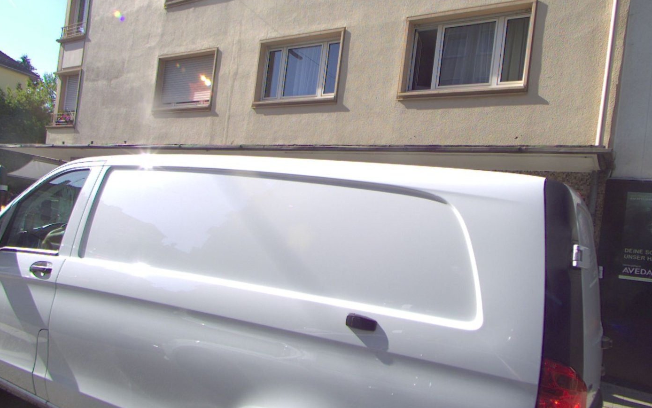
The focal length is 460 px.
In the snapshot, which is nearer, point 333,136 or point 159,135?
point 333,136

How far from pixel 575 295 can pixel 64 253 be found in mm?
2821

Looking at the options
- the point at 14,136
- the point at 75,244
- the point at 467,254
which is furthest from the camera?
the point at 14,136

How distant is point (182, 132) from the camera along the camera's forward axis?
12.2 metres

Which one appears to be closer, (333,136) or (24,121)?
(333,136)

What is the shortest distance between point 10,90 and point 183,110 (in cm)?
4002

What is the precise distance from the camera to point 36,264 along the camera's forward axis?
3.00 meters

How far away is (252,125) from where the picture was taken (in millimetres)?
10788

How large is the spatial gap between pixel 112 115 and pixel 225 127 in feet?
15.5

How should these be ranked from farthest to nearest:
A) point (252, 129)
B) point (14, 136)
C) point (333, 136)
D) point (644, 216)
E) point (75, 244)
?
point (14, 136) > point (252, 129) > point (333, 136) > point (644, 216) > point (75, 244)

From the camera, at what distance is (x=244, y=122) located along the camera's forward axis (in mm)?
10950

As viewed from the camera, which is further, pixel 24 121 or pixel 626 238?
pixel 24 121

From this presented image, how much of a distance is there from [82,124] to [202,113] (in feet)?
17.7

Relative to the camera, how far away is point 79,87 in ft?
50.0

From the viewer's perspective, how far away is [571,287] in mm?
1436

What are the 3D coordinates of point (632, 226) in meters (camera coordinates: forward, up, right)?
(6.28, -0.30, 4.32)

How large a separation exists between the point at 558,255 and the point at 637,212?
6.03 metres

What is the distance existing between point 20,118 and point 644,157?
42157 mm

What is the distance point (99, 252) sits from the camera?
276 centimetres

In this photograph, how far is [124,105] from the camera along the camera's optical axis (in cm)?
1378

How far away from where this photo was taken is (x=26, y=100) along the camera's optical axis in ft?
126

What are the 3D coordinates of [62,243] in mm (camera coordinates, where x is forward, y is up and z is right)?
(2929, -238, -1602)

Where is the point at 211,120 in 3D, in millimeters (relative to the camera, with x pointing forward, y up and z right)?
(11660, 1929, -2773)
